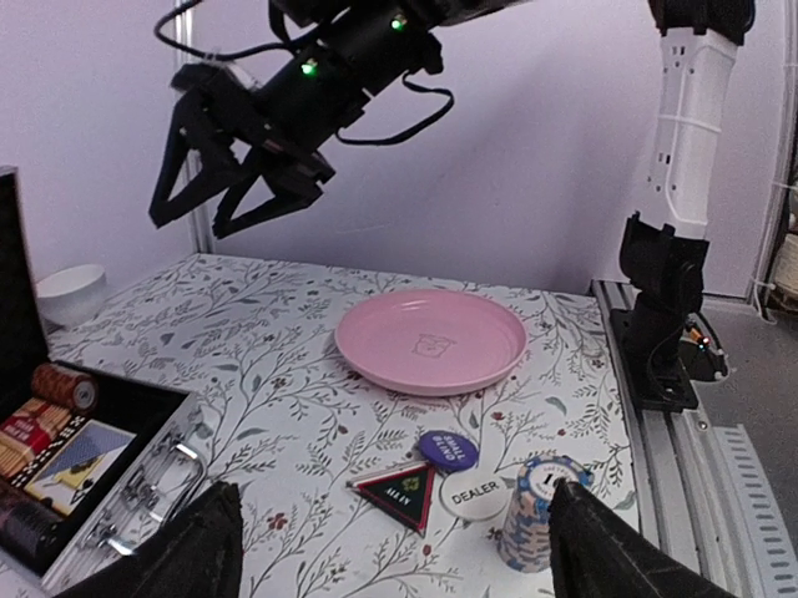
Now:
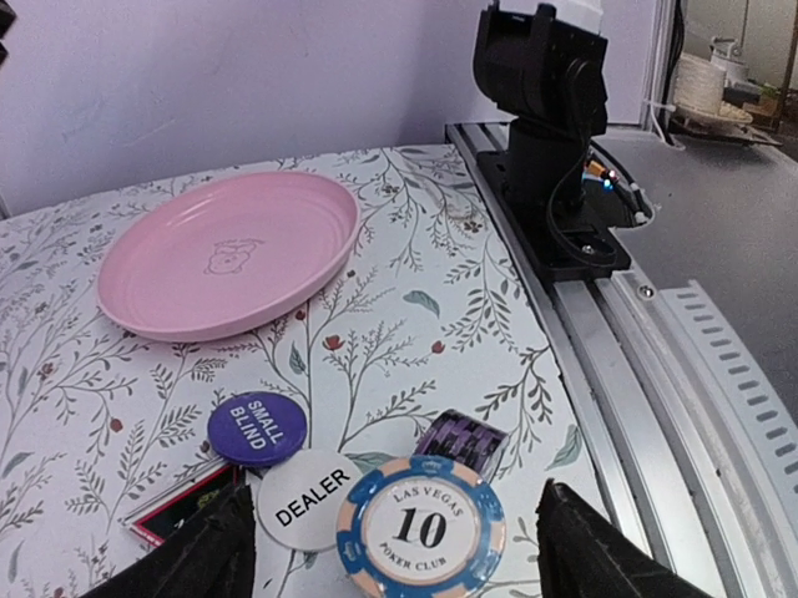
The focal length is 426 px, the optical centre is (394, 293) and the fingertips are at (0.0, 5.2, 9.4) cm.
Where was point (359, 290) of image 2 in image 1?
[518, 389]
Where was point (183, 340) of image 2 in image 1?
[400, 390]
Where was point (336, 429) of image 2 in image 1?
[493, 462]
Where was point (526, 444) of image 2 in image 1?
[602, 494]
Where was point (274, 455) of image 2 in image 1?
[460, 465]
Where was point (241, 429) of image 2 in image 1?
[439, 448]
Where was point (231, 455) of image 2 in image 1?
[434, 459]
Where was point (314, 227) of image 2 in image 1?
[493, 342]
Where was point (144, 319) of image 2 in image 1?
[372, 369]
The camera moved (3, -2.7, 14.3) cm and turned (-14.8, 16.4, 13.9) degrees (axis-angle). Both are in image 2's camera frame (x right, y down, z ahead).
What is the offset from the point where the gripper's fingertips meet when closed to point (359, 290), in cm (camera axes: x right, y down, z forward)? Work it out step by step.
Match in image 1: (518, 389)
Lens distortion: too large to triangulate
Depth: about 26.3 cm
Right of the camera = (x - centre x) * depth / focal length = (359 - 394) * 26.3 / 426 = -2.2 cm
Down from the camera = (y - centre y) * depth / focal length = (290 - 293) * 26.3 / 426 = -0.2 cm
From the fingertips = (right, down, depth) - fingertips = (-2.2, -0.2, 26.3) - (0.0, 5.2, 9.4) = (-2.2, -5.4, 16.9) cm
Would the fingertips close on that exact spot? no
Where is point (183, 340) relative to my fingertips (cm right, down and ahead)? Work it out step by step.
Match in image 1: (400, 390)
Lens distortion: too large to triangulate
Depth: about 21.4 cm
Right of the camera: about -11.6 cm
Down from the camera: about 2.6 cm
From the fingertips = (right, down, depth) - fingertips = (-11.6, 2.6, 21.4) - (0.0, 5.2, 9.4) = (-11.6, -2.6, 12.0) cm
Would the fingertips close on that exact spot? no
